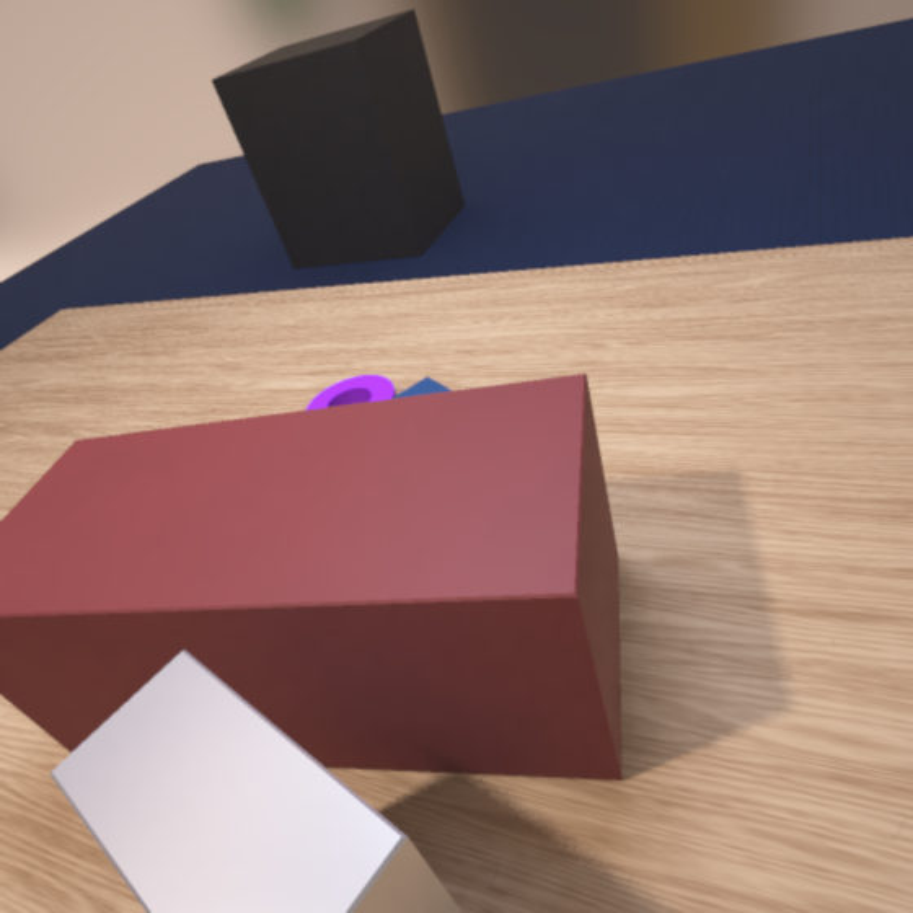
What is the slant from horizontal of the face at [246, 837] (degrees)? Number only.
0

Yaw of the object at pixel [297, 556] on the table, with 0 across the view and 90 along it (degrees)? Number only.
10

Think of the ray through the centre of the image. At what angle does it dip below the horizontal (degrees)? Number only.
37

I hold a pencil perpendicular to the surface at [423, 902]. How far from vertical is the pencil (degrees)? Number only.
90

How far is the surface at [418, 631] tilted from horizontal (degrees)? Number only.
90

